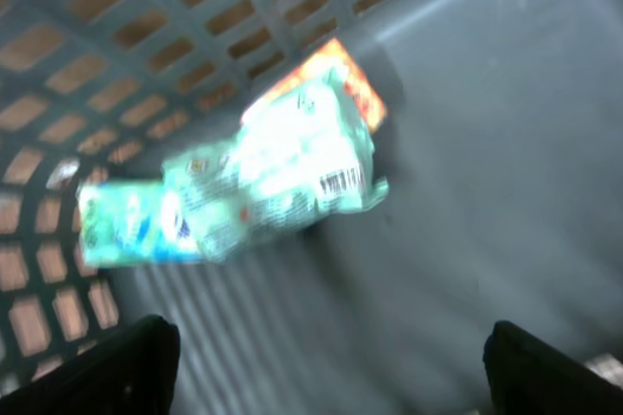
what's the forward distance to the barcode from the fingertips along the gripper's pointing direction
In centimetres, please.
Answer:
about 12.1 centimeters
